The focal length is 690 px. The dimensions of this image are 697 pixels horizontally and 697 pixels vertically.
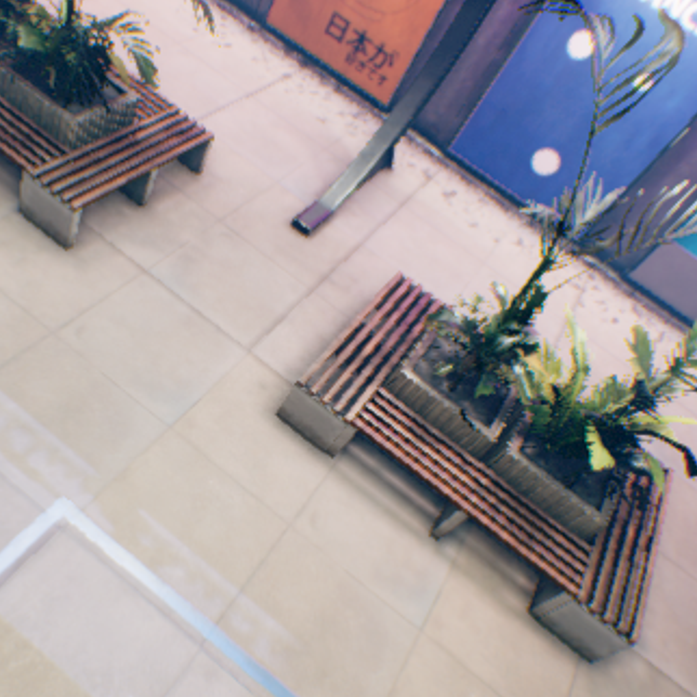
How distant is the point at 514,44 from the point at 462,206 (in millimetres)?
2399

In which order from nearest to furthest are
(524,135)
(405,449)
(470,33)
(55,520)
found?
(55,520), (405,449), (470,33), (524,135)

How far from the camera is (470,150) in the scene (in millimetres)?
12254

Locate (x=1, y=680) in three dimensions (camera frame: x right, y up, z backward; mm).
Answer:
(-2469, -2368, -4433)

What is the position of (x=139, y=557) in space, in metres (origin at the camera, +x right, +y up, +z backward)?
(-1.77, -1.77, -5.52)

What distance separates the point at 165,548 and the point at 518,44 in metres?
9.21

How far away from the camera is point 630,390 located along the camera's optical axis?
287 inches

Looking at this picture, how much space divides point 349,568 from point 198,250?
13.8 ft

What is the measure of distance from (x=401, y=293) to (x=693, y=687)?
514 cm

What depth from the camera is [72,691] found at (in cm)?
462

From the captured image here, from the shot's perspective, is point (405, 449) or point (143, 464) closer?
point (143, 464)

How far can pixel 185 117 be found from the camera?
8.93m

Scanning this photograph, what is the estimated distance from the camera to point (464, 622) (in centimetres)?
667

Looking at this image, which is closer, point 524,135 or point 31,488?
point 31,488

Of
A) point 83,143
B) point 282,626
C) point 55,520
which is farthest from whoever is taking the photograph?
point 83,143

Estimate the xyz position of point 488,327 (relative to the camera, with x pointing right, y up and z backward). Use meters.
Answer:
(1.28, 0.17, -7.04)

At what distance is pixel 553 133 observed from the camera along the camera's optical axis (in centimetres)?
1164

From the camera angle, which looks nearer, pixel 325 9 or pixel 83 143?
pixel 83 143

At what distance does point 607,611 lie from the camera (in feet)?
22.2

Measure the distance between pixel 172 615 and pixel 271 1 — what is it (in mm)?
10760

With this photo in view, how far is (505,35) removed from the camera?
11377mm

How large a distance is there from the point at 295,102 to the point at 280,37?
178cm

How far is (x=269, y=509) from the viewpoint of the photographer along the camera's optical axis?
645 cm
